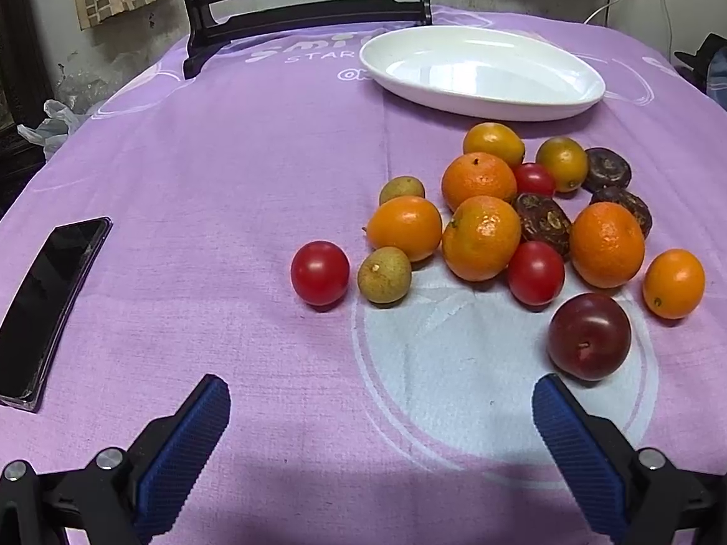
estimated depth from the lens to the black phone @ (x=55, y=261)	8.5in.
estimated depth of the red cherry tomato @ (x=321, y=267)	6.9in.
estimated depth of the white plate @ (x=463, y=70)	14.9in.
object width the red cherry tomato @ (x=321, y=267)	1.1in.
